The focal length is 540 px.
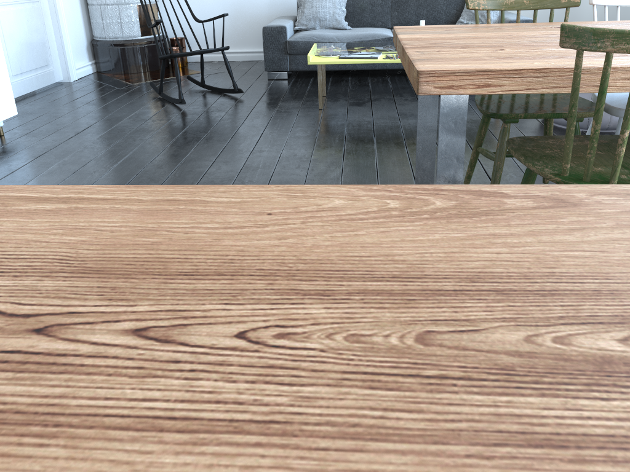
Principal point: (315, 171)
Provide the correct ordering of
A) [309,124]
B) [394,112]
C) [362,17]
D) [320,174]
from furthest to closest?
[362,17], [394,112], [309,124], [320,174]

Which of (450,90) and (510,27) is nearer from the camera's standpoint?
(450,90)

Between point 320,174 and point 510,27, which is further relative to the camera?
point 320,174

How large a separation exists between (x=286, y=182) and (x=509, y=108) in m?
1.07

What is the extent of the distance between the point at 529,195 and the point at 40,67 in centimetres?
539

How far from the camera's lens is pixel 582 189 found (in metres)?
0.19

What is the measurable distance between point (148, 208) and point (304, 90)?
4.39m

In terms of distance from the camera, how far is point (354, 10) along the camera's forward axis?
5394 millimetres

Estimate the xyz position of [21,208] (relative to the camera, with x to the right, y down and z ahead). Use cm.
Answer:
(-11, 1, 19)

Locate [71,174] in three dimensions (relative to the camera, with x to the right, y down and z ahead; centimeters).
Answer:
(-125, 2, 279)

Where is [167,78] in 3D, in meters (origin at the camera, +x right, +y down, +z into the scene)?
(-1.43, -0.90, 5.22)

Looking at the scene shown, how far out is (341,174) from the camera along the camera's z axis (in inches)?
106

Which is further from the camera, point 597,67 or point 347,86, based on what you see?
point 347,86

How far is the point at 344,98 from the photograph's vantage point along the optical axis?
13.8 feet

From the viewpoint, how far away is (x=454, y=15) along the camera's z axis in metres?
5.32

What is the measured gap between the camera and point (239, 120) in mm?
3672

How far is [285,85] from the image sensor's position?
15.5 ft

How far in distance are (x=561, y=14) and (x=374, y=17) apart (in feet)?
6.58

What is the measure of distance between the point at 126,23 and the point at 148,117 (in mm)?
2030

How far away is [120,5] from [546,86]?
494cm

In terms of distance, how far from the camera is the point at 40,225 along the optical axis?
0.18m

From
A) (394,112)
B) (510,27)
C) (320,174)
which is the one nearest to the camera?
(510,27)

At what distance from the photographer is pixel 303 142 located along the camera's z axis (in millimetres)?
3173
